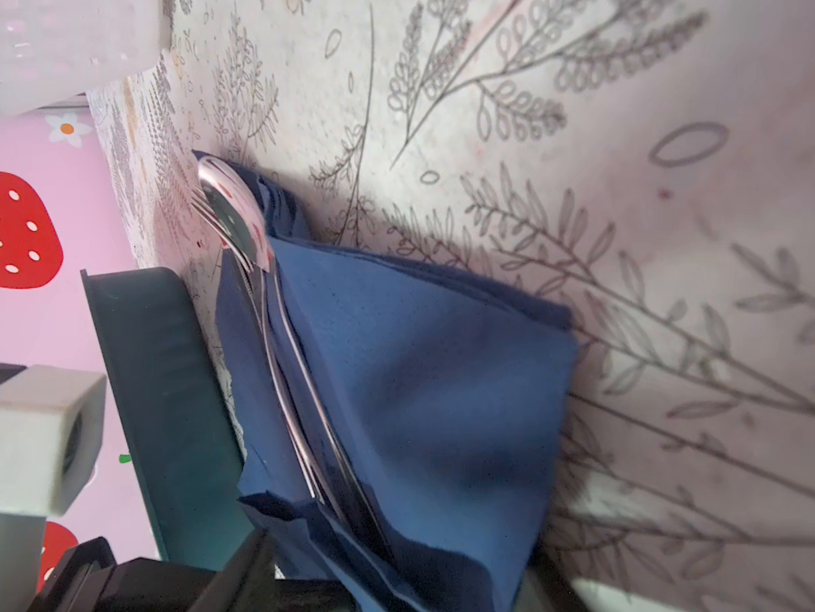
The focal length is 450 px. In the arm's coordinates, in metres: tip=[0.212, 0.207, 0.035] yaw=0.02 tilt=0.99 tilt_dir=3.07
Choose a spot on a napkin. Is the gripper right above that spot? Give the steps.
Napkin: pixel (426, 413)
Spot straight below the gripper: (444, 519)
Offset right in the picture ≈ -0.008 m
Offset up in the picture ≈ 0.022 m
Picture right, in the arm's axes = (cos(yaw), sin(yaw)) = (cos(0.02), sin(0.02)) = (1.000, 0.020)
Picture up, in the arm's axes = (-sin(yaw), cos(yaw)) = (-0.020, 1.000)
Move = offset right * picture right + offset up * picture up = -0.008 * (1.000, 0.020) + 0.022 * (-0.020, 1.000) = (-0.008, 0.022) m
Target = tip + move = (0.212, 0.207) + (-0.008, 0.022) = (0.204, 0.229) m
Length of the move = sqrt((-0.008)^2 + 0.022^2) = 0.023 m
Lined up (within 0.02 m)? 0.023 >= 0.02, so no
